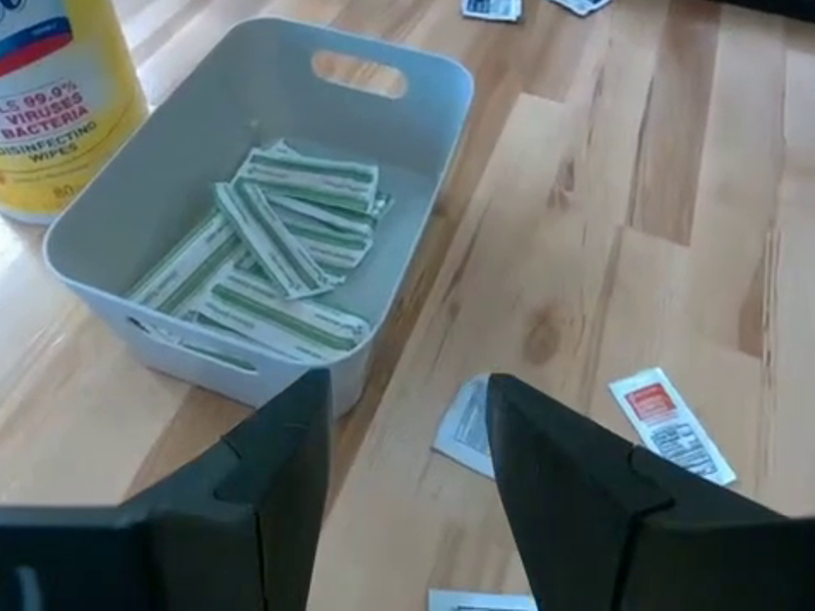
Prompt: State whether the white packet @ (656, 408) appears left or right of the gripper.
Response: right

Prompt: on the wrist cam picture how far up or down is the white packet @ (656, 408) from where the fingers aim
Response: down 8.6 centimetres

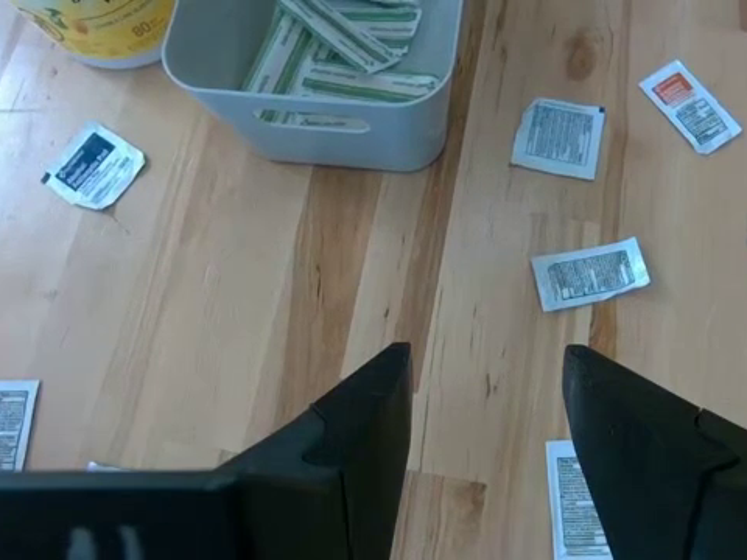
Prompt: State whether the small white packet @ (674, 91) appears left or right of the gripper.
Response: right

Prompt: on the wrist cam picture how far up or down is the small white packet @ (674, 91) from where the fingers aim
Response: up 6.2 centimetres

